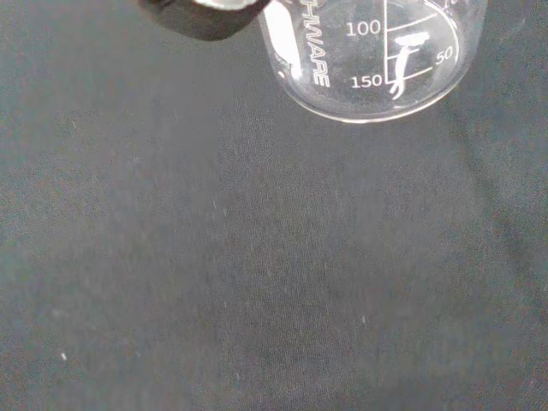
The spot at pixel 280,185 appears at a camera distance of 237 mm.
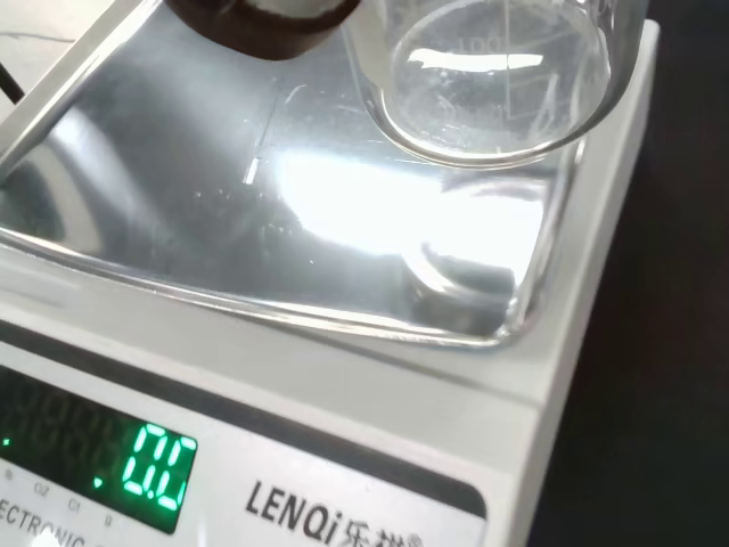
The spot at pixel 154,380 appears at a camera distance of 193 mm.
